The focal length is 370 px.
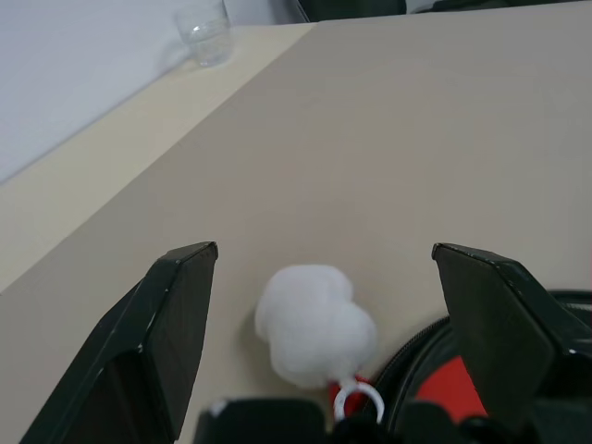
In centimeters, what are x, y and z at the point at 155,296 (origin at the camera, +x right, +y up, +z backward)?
(-2.6, -1.3, -6.7)

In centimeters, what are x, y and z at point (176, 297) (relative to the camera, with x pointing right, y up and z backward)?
(-2.3, -1.4, -7.0)

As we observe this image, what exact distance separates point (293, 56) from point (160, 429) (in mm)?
550

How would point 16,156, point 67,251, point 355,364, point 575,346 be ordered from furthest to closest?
1. point 16,156
2. point 67,251
3. point 355,364
4. point 575,346

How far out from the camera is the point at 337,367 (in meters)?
0.157

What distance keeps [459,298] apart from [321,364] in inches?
3.35

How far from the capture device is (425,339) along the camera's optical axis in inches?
6.61

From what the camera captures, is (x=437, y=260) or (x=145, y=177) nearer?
(x=437, y=260)

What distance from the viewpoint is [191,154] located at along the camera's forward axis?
1.296 feet

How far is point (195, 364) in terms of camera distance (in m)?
0.080

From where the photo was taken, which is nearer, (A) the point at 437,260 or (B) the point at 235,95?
(A) the point at 437,260

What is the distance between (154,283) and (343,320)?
11.2 cm

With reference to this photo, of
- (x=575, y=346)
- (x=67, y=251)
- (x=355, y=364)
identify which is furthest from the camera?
(x=67, y=251)

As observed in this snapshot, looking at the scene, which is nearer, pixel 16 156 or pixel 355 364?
pixel 355 364

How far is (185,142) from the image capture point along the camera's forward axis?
0.420 metres

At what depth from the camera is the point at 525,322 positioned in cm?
6.4

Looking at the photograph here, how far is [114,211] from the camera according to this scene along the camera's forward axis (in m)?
0.354

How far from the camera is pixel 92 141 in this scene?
0.500 m

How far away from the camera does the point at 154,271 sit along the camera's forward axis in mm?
74

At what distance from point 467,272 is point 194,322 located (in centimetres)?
6.5

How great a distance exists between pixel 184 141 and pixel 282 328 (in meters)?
0.316

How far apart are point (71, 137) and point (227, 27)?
1.029 feet

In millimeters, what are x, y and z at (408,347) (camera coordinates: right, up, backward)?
(52, -58, -169)
